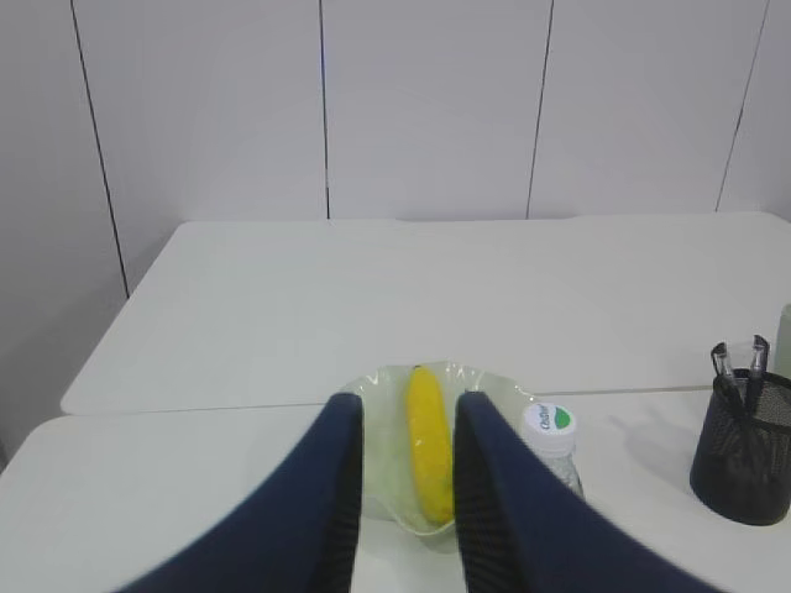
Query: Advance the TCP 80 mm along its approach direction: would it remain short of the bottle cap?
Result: Yes
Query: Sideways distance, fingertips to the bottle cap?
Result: 82 mm to the right
